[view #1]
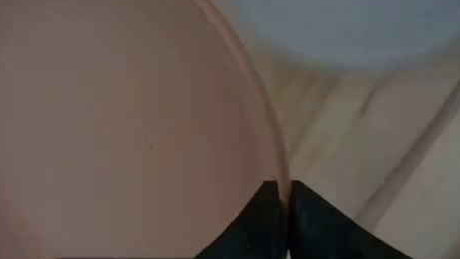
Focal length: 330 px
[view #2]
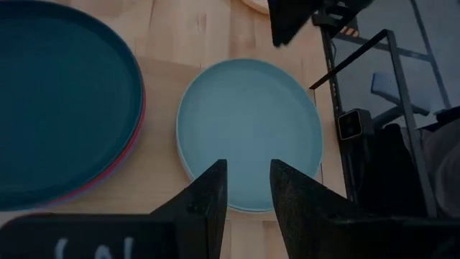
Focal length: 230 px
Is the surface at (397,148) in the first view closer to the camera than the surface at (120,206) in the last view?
Yes.

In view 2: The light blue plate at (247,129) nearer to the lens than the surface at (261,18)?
Yes.

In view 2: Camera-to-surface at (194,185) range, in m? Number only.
0.078

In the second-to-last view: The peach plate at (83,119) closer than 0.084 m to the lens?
No.

